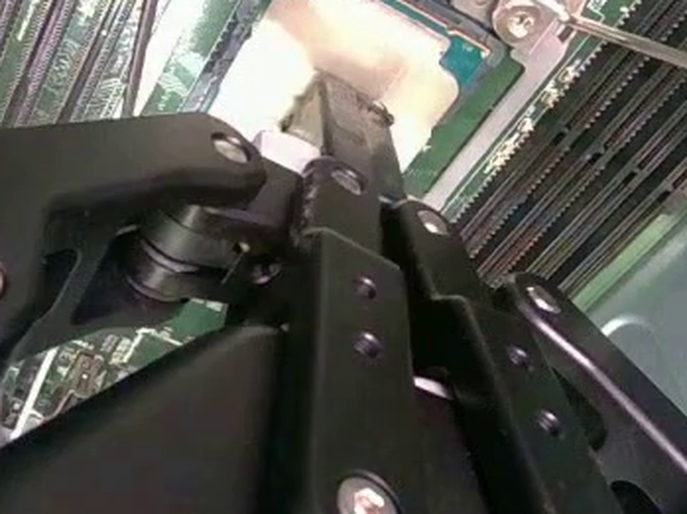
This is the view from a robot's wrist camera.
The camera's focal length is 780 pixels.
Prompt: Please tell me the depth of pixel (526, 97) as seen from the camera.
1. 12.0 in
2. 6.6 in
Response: 2.

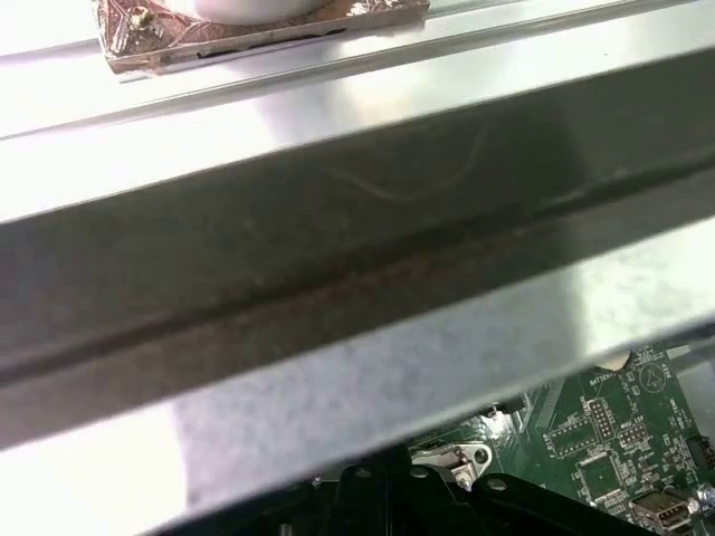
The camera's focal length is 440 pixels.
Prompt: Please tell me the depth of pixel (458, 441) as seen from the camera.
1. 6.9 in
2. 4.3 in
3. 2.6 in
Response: 1.

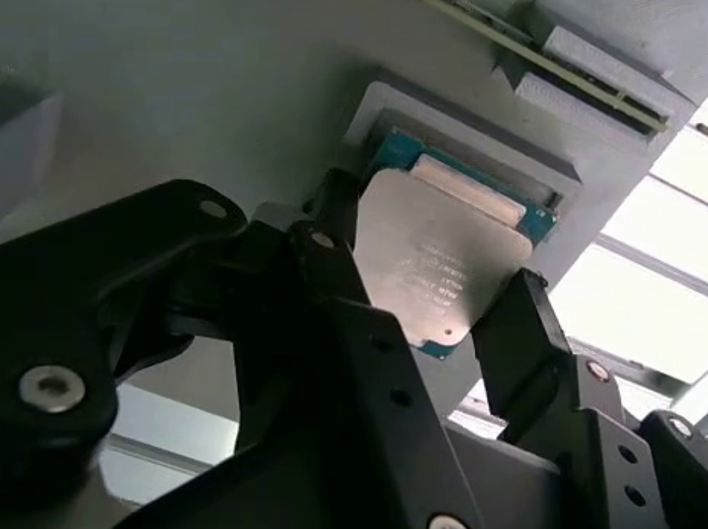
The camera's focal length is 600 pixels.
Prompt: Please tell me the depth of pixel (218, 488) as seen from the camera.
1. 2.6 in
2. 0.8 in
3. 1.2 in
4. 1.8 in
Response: 1.

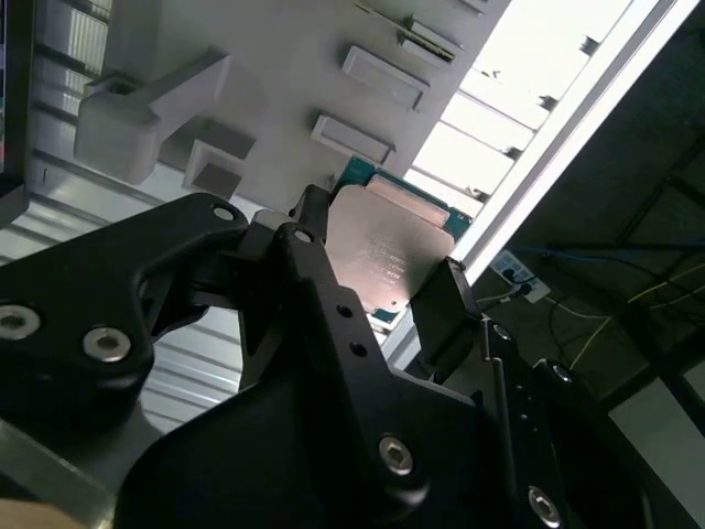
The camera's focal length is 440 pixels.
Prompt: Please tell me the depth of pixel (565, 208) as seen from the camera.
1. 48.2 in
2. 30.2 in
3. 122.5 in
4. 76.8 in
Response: 1.

